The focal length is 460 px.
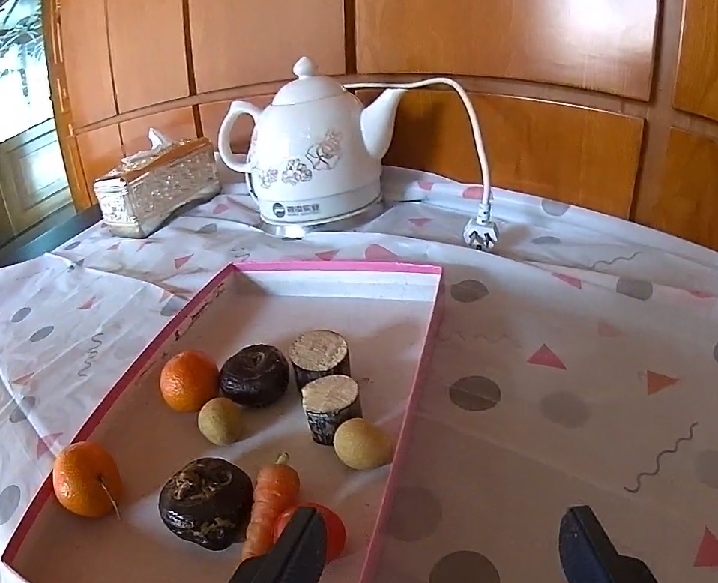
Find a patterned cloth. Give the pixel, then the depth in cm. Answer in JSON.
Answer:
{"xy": [640, 407], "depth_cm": 24.1}

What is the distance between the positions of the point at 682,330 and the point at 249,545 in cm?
33.5

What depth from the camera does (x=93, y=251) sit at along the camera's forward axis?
0.605 m

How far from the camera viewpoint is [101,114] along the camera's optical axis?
105.1 cm

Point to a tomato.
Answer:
(333,534)

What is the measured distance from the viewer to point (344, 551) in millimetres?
179

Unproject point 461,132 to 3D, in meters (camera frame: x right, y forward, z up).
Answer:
(0.113, 0.518, 0.193)

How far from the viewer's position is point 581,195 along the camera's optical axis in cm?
45.7

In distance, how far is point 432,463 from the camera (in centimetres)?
22.0

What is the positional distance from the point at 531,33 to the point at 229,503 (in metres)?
0.494

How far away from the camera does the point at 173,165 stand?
0.625 metres

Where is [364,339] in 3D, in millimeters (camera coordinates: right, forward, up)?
(4, 317, -33)

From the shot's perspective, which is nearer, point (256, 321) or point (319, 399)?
point (319, 399)

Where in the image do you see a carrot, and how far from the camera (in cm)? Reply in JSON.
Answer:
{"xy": [265, 504], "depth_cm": 18.9}

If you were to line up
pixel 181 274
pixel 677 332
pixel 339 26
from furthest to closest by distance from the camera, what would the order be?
pixel 339 26 → pixel 181 274 → pixel 677 332

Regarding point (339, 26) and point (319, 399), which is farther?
point (339, 26)

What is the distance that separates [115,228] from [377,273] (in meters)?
0.491

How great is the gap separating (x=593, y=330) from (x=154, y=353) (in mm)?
319

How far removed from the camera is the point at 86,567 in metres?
0.178

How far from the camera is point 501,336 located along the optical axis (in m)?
0.310
